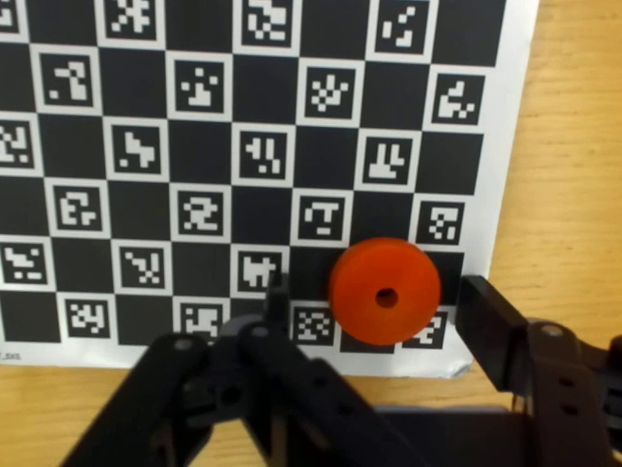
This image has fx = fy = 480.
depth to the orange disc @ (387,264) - 0.15 m
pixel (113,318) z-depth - 0.17 m
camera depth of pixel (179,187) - 0.15 m
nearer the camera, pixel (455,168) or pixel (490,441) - pixel (490,441)
